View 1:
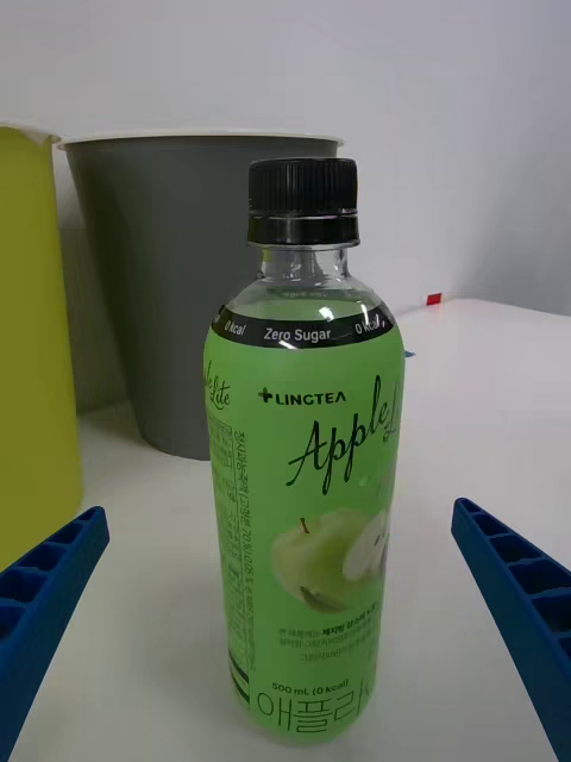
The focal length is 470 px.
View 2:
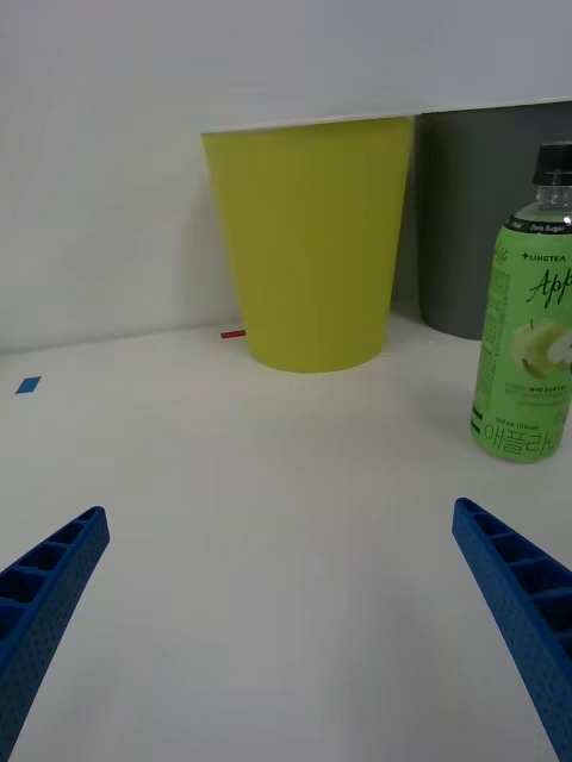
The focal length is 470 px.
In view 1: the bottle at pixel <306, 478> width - 0.059 metres
